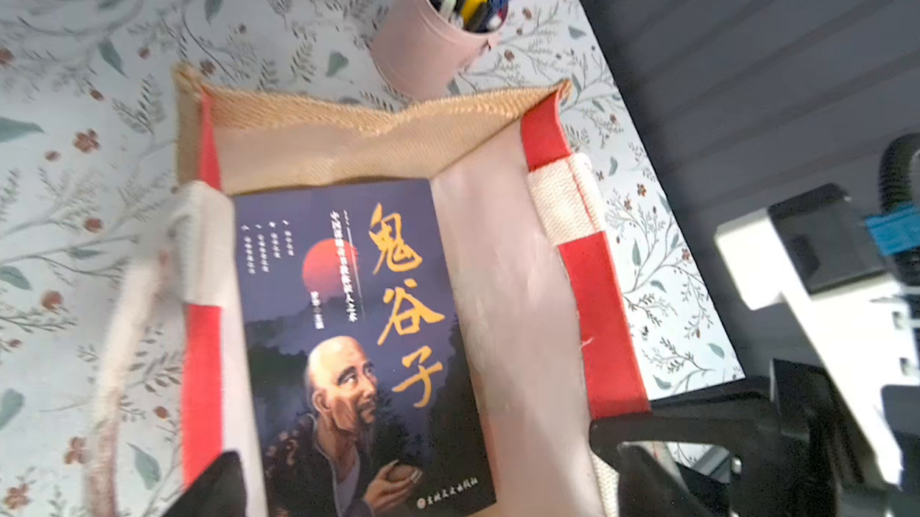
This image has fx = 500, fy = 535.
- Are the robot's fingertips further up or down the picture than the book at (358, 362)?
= Down
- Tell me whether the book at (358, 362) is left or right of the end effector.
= left
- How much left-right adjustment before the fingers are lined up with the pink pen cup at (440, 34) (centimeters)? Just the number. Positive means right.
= 1.2
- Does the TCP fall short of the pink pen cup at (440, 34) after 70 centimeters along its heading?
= No
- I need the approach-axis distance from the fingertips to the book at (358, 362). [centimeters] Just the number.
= 16.1
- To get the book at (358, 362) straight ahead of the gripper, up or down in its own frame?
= down
